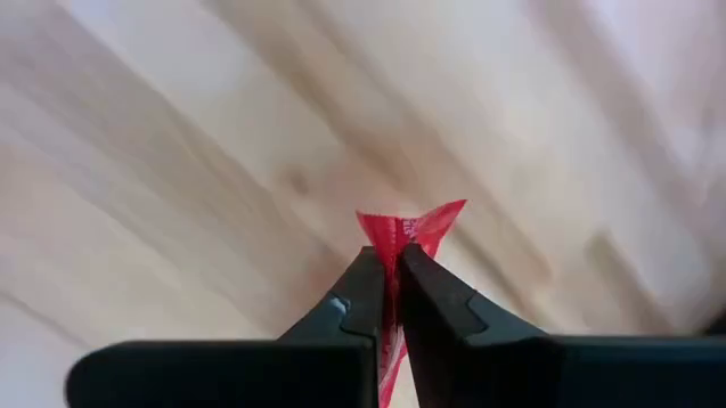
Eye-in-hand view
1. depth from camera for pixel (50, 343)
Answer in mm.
138
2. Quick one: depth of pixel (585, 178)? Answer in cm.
15.7
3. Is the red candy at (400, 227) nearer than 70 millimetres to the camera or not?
no
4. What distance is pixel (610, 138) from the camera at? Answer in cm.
15.4
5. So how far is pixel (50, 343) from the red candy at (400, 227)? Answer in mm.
140
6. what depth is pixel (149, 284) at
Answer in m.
0.138
